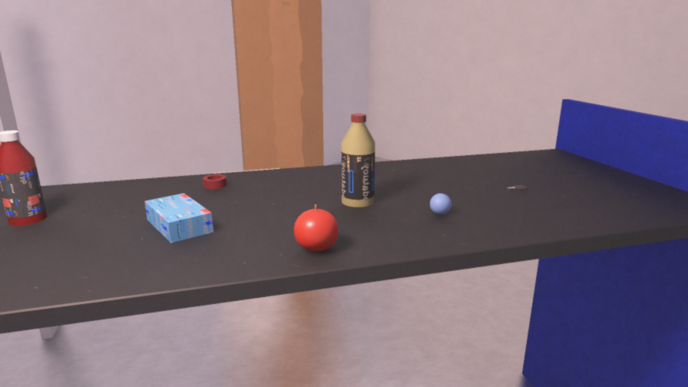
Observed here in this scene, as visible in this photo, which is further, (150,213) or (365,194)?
(365,194)

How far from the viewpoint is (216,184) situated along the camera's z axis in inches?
40.87

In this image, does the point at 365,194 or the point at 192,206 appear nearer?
the point at 192,206

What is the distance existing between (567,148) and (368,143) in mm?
758

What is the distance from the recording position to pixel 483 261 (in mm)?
754

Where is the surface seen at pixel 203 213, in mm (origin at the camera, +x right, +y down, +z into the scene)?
(-238, 33, 799)

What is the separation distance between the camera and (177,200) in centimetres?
86.1

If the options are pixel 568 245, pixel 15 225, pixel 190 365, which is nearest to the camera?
pixel 568 245

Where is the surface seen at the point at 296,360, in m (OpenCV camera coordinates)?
(-0.174, 0.616, 1.743)

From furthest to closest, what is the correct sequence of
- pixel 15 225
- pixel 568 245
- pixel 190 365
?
1. pixel 190 365
2. pixel 15 225
3. pixel 568 245

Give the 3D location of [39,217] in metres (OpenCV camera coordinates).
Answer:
(-0.554, 0.044, 0.860)

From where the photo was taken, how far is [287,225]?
84.5 cm

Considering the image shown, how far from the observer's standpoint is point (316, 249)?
2.378 feet

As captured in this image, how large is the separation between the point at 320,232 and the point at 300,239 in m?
0.035

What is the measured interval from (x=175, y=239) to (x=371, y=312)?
1.400 metres

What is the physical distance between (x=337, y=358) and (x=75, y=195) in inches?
43.78

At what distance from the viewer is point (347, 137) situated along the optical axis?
35.70 inches

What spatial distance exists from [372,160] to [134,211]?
0.467 m

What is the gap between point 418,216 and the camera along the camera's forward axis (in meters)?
0.883

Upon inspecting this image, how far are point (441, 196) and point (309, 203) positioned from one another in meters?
0.263

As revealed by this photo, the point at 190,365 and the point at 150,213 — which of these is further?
the point at 190,365

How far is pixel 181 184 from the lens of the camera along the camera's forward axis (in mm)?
1070

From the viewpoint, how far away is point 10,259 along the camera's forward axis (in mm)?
716
